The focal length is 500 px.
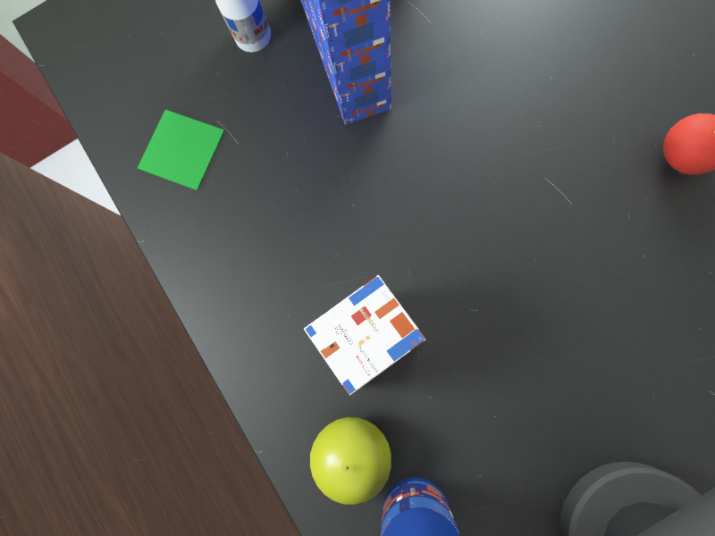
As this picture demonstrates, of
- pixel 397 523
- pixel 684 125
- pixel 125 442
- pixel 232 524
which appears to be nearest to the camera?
pixel 397 523

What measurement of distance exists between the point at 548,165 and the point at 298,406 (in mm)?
376

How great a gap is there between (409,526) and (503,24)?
540 millimetres

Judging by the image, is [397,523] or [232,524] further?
[232,524]

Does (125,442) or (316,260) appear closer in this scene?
(316,260)

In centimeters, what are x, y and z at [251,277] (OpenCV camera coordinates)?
(-11.7, 1.0, 55.2)

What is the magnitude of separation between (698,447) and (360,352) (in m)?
0.359

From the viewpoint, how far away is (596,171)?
0.545m

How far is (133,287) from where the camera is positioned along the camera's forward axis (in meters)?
0.997

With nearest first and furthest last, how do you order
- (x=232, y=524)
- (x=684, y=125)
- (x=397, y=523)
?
(x=397, y=523) < (x=684, y=125) < (x=232, y=524)

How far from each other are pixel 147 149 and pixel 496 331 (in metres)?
0.448

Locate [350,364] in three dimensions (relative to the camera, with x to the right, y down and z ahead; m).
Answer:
(-0.005, 0.077, 0.401)

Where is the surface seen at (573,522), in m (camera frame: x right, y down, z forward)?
(0.197, 0.232, 0.455)

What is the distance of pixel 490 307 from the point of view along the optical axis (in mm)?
527

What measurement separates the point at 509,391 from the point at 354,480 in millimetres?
184

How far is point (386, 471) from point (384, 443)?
2.4 centimetres

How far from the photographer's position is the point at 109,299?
2.842ft

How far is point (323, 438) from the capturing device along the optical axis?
461mm

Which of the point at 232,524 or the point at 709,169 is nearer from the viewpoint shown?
the point at 709,169

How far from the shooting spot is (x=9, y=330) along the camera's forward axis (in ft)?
1.910

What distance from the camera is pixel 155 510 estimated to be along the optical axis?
633 mm

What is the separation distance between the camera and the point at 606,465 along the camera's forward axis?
1.587 ft

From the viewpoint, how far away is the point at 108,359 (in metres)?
0.747
